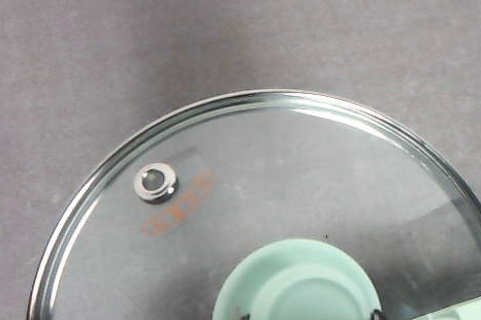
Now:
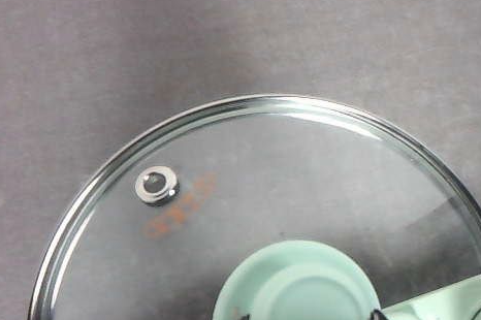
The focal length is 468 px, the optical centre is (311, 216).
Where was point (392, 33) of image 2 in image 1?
[436, 39]
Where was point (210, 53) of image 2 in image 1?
[257, 57]
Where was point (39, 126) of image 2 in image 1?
[94, 126]
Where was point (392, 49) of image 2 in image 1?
[436, 55]
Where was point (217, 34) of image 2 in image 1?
[264, 39]
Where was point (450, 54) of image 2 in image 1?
out of view
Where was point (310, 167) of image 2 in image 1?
[355, 172]
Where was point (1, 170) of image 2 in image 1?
[57, 169]
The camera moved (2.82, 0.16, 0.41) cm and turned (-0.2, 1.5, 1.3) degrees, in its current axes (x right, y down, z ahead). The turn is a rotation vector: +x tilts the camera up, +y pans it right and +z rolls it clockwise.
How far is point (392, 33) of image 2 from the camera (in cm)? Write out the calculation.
Match in image 1: (436, 39)
Lens distortion: small
Without the rotation = (436, 39) rotated by (0.2, -1.5, -1.3) degrees = (419, 36)
Shift in x = 419 − 392 = 27 px
Pixels from centre = 419 − 311 = 108 px
Depth = (focal length × move right − pixels from centre × move ahead) / shift = (468 × 2.82 − 108 × 0.41) / 27 = (1319.76 − 44.28) / 27 = 1275.48 / 27 = 47.2 cm
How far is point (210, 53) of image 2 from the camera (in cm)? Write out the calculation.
Match in image 1: (257, 57)
Lens distortion: small
Without the rotation = (257, 57) rotated by (0.2, -1.5, -1.3) degrees = (241, 56)
Shift in x = 241 − 210 = 31 px
Pixels from centre = 241 − 311 = -70 px
Depth = (focal length × move right − pixels from centre × move ahead) / shift = (468 × 2.82 − (-70) × 0.41) / 31 = (1319.76 − (-28.7)) / 31 = 1348.46 / 31 = 43.5 cm
